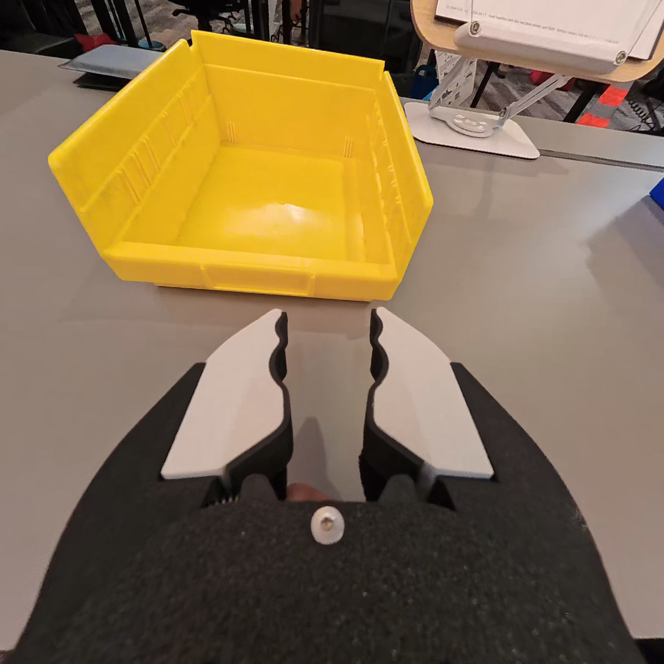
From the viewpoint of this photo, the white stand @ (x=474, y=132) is 48 cm away.
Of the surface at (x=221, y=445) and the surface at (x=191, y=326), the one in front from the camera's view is the surface at (x=221, y=445).
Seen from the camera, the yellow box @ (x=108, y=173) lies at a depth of 18 cm.
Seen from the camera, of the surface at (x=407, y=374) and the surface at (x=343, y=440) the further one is the surface at (x=343, y=440).
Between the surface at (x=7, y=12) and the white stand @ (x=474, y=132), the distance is 114 cm.
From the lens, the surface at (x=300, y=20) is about 281 cm away.
